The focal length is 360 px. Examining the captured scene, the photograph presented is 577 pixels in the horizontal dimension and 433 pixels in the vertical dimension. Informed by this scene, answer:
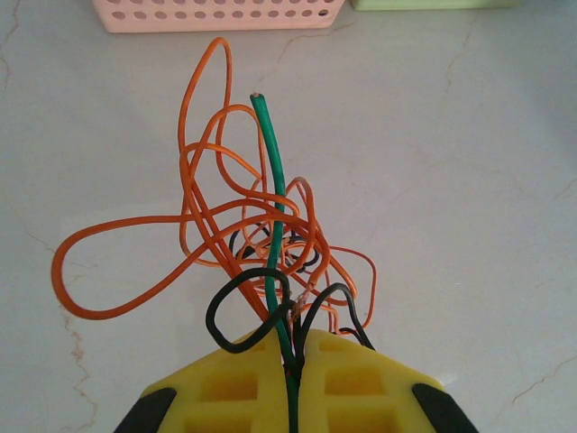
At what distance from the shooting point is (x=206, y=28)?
0.29 metres

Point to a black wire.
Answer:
(236, 290)

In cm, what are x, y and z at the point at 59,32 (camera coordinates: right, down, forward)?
(-17.8, -14.1, 27.1)

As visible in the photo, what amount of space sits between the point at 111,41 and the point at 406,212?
277 mm

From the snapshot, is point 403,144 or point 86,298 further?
point 403,144

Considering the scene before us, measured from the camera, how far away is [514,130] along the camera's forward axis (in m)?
0.34

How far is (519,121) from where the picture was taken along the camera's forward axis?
348mm

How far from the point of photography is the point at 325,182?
29.2 cm

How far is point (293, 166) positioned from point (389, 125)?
9.9 cm

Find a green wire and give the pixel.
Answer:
[277, 166]

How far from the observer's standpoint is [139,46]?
28.2 cm

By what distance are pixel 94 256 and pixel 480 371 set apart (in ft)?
1.02

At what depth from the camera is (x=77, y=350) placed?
9.13 inches

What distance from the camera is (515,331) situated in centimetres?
30.1

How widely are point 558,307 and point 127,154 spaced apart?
0.39 meters

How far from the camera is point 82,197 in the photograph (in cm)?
25.1

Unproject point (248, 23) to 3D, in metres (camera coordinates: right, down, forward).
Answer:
(-0.034, -0.160, 0.291)

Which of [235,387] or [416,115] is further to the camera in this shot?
[416,115]

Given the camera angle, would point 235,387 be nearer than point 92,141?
Yes
